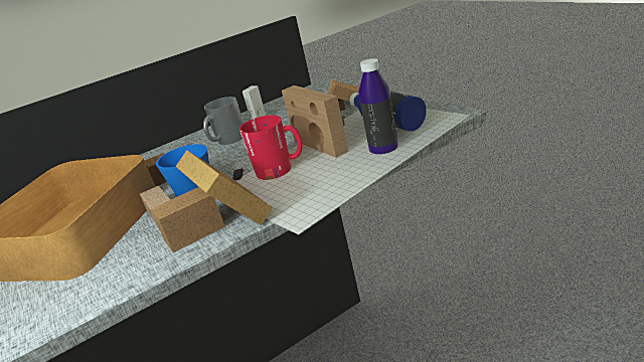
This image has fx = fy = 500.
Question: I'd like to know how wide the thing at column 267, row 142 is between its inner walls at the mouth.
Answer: 72 mm.

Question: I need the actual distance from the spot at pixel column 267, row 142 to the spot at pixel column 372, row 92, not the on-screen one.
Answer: 200 mm.

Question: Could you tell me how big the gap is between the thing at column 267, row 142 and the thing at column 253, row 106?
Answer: 213 mm.

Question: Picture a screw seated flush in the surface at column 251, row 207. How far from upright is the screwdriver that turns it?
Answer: 90°.

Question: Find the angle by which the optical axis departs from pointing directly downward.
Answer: 62°.

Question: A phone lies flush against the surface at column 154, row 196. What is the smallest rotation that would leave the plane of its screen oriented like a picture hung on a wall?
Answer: 90°.

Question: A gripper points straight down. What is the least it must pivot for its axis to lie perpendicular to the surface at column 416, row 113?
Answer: 90°.

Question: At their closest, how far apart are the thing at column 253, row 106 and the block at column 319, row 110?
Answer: 153 mm.

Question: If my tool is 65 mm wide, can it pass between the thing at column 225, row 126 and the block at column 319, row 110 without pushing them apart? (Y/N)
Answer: Y.

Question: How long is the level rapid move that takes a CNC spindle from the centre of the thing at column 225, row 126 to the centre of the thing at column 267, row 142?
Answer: 239 mm.

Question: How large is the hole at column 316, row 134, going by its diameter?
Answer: 48 mm.

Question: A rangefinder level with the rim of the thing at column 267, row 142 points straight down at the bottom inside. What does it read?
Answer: 92 mm.

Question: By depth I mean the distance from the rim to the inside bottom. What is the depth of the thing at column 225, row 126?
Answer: 77 mm.

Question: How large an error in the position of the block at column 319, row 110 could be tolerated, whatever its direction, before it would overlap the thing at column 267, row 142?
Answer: 46 mm.

